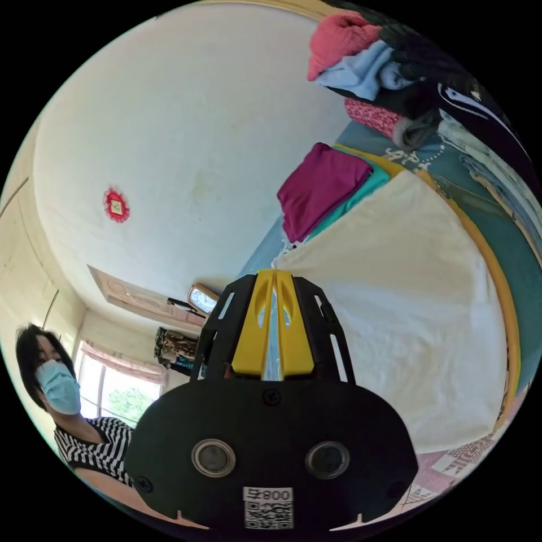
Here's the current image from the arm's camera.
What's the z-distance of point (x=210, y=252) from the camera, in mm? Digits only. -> 1178
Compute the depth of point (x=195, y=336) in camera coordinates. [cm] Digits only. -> 268
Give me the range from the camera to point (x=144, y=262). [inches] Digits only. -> 49
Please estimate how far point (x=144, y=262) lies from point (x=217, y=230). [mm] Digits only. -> 899
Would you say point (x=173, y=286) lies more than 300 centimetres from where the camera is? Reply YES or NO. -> NO
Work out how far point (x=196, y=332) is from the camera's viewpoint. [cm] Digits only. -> 261
